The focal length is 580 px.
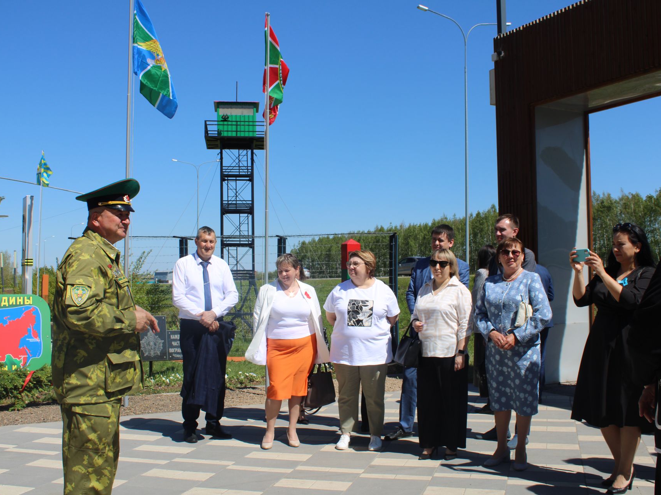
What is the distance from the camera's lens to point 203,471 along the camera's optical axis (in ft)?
15.9

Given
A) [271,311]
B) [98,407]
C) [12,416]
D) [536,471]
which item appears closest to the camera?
[98,407]

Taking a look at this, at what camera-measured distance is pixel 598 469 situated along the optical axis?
4.68 m

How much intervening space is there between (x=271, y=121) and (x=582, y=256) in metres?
5.87

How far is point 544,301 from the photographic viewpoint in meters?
4.75

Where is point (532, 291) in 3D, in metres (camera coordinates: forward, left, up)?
(4.79, -1.66, -0.36)

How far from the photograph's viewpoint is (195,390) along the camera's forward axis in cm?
580

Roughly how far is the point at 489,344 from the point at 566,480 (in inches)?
46.3

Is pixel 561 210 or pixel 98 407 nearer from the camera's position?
pixel 98 407

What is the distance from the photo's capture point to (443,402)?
5.13 m

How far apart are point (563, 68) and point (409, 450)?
511cm

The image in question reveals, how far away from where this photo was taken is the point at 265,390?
28.5 ft

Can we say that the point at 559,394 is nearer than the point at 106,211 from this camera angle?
No

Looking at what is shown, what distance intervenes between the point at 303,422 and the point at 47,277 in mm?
10371

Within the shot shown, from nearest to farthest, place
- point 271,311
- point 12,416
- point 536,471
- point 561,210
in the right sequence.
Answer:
point 536,471 → point 271,311 → point 12,416 → point 561,210

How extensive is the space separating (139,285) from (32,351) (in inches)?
115

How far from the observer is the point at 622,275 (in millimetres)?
4334

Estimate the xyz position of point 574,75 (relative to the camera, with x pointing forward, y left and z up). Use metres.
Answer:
(7.27, -3.04, 2.15)

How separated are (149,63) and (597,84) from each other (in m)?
5.78

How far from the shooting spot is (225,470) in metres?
4.87

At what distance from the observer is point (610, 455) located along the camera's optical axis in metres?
5.08

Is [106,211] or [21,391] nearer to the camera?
[106,211]

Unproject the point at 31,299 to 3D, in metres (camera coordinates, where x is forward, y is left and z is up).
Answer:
(8.03, 4.17, -0.73)
